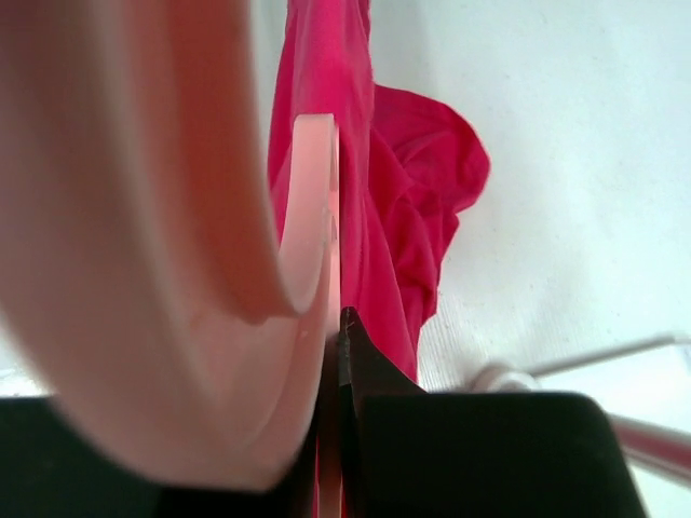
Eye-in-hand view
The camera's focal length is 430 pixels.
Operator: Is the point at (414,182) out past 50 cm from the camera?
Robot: No.
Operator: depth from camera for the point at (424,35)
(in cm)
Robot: 43.9 cm.
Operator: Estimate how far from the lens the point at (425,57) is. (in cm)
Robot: 43.6 cm.
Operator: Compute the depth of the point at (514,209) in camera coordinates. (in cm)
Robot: 41.9 cm.
